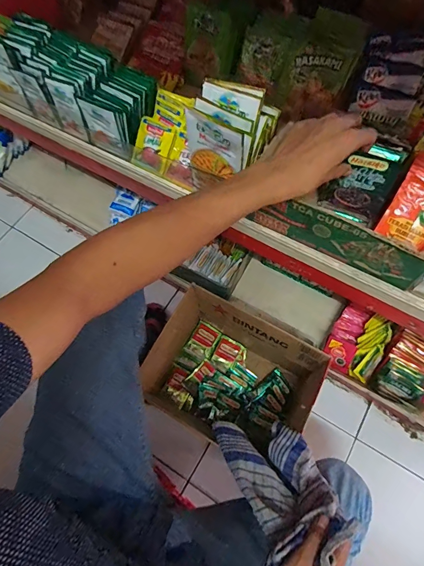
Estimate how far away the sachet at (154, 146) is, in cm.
56.8
